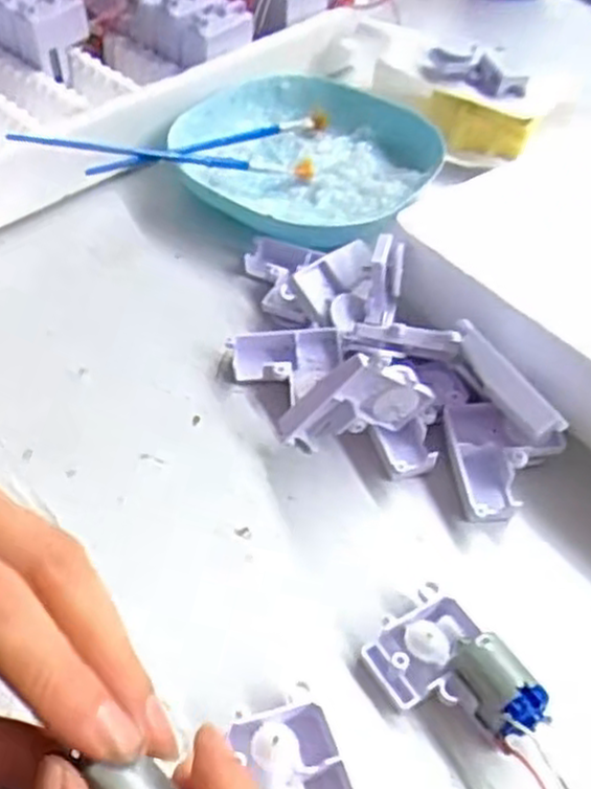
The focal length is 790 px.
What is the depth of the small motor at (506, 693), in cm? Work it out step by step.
Endpoints: (458, 643), (535, 730)
Real span ≈ 3.5 cm
Apparent span = √((535 - 458)² + (730 - 643)²) = 116 px
Distance = focal length · real span / apparent span = 790 · 3.5 / 116 = 23.8 cm
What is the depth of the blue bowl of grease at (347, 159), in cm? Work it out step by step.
Endpoints: (176, 119), (417, 198)
Real span ≈ 13.6 cm
Apparent span = √((417 - 176)² + (198 - 119)²) = 254 px
Distance = focal length · real span / apparent span = 790 · 13.6 / 254 = 42.3 cm
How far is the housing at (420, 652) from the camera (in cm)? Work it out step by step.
Endpoints: (381, 689), (475, 623)
Real span ≈ 3.6 cm
Apparent span = √((475 - 381)² + (689 - 623)²) = 115 px
Distance = focal length · real span / apparent span = 790 · 3.6 / 115 = 24.7 cm
